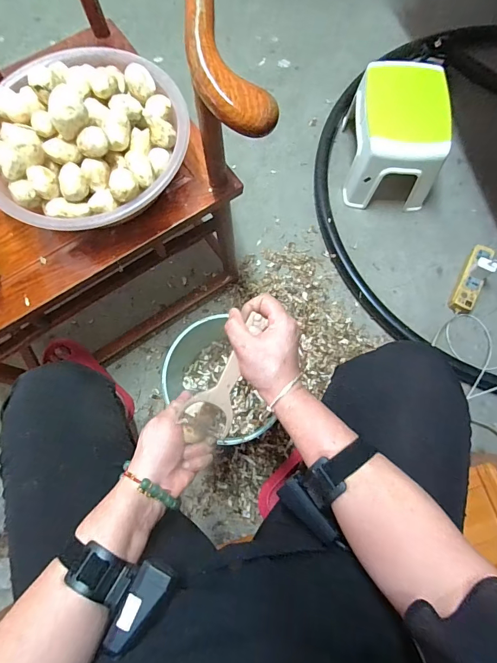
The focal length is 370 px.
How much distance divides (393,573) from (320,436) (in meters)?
0.121

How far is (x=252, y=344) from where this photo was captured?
0.377 meters

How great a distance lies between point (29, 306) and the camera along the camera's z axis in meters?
0.551

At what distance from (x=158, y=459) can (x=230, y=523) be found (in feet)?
1.757

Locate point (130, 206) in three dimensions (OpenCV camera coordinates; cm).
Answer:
(-16.0, -16.9, 50.2)

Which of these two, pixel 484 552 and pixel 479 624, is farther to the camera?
pixel 484 552

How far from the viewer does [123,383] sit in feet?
2.979

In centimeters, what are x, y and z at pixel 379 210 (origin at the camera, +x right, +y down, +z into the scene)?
(36.7, -34.0, 103.3)

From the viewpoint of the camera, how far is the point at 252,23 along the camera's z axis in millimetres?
1225

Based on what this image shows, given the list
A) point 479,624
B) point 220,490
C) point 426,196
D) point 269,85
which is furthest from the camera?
point 269,85

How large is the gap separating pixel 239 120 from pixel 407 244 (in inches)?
29.98

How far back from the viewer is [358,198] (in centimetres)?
100.9

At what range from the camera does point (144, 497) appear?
14.22 inches

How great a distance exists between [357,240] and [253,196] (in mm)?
316

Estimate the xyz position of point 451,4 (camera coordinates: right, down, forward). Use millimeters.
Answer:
(713, -1152, 1298)

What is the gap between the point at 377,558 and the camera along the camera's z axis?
12.31 inches

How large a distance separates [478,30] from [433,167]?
2.310ft

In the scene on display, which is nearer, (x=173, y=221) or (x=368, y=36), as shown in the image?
(x=173, y=221)

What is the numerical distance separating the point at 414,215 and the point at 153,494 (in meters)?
0.999

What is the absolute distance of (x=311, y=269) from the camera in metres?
0.988

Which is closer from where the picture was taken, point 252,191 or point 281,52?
point 252,191

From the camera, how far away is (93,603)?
1.044 ft

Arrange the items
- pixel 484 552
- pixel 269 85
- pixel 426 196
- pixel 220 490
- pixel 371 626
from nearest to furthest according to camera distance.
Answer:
1. pixel 371 626
2. pixel 484 552
3. pixel 220 490
4. pixel 426 196
5. pixel 269 85
